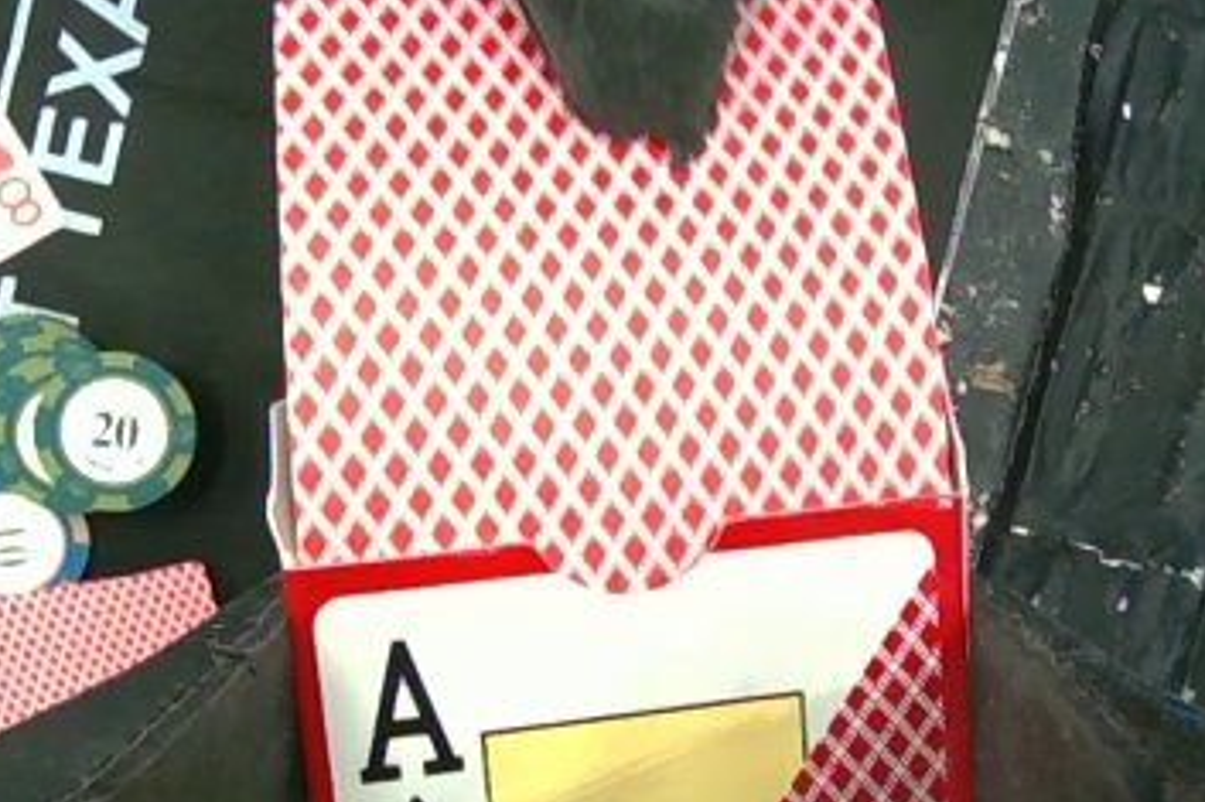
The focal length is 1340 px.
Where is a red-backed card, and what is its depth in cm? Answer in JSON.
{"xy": [629, 561], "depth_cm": 12.4}
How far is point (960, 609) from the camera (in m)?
0.130
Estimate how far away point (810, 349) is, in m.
0.129
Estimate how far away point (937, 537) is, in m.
0.129
